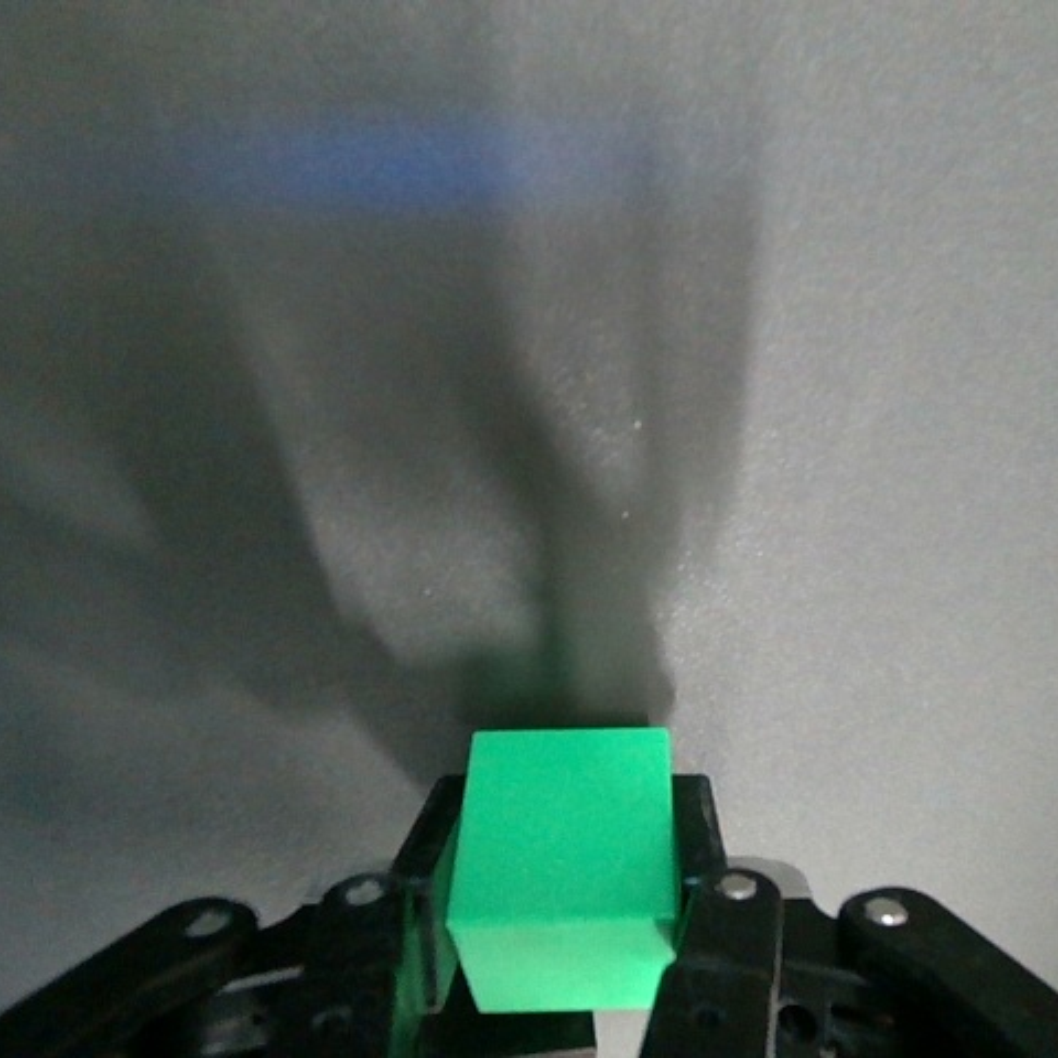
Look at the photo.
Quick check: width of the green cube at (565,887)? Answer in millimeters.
33 mm
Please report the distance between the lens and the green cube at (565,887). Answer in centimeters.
The green cube at (565,887) sits about 12.6 cm away.
